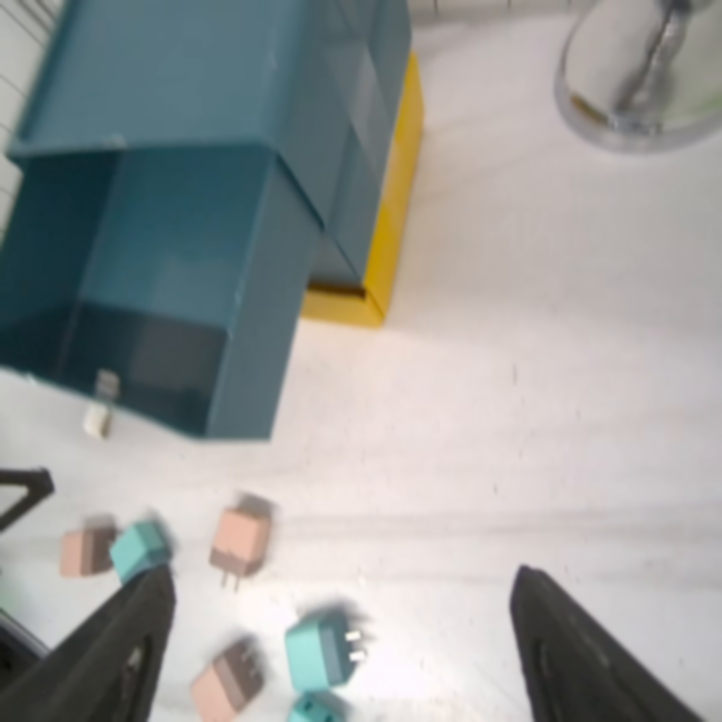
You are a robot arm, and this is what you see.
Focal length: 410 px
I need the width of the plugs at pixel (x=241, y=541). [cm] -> Approx. 4.6 cm.
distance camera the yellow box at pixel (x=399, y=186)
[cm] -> Approx. 35.4 cm.
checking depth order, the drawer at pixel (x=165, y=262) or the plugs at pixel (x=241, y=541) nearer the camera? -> The drawer.
